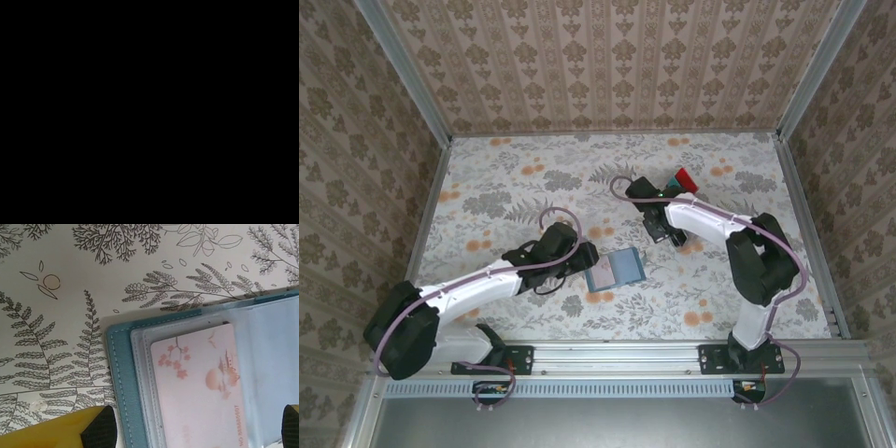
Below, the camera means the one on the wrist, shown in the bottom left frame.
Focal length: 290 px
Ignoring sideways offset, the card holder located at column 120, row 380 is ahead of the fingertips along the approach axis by 4.7 cm.
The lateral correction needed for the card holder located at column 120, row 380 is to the left.
